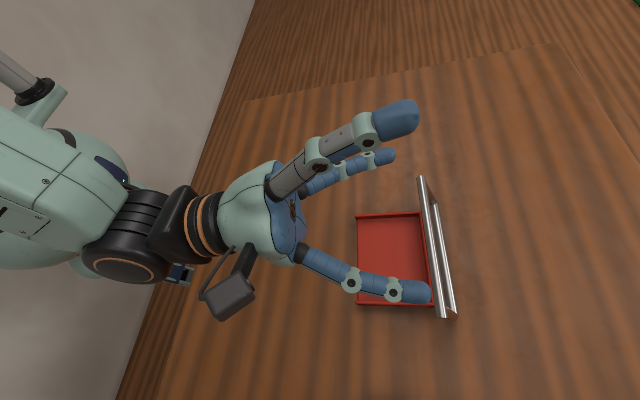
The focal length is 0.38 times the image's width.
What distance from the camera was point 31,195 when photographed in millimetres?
179

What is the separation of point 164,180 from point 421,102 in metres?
1.529

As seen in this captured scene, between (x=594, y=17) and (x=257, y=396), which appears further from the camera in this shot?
(x=594, y=17)

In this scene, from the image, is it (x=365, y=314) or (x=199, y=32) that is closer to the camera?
(x=365, y=314)

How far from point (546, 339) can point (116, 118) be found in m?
1.766

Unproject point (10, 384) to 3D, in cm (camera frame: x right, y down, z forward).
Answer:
(-106.7, 63.6, 89.3)

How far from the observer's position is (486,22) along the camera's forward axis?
179.1 centimetres

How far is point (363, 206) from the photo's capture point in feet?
1.746

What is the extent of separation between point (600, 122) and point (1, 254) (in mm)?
1150

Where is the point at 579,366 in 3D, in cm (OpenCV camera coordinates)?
(34.0, 21.8, 33.9)

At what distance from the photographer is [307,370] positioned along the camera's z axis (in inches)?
16.44

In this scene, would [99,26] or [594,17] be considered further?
[594,17]

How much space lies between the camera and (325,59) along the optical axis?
6.802 feet

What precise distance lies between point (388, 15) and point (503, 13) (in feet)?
2.688

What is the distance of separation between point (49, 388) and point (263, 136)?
1.286 metres

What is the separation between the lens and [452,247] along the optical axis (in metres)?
0.450

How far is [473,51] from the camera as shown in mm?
1690

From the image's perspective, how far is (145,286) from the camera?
140.4cm

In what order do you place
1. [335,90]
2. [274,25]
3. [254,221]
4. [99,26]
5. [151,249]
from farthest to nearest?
[274,25]
[99,26]
[335,90]
[151,249]
[254,221]

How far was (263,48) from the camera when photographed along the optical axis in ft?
7.909

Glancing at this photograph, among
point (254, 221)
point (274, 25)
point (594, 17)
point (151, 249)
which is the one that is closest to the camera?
point (254, 221)

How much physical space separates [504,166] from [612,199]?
0.515ft

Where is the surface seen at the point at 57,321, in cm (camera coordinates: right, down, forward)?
(-104.4, 48.3, 102.9)
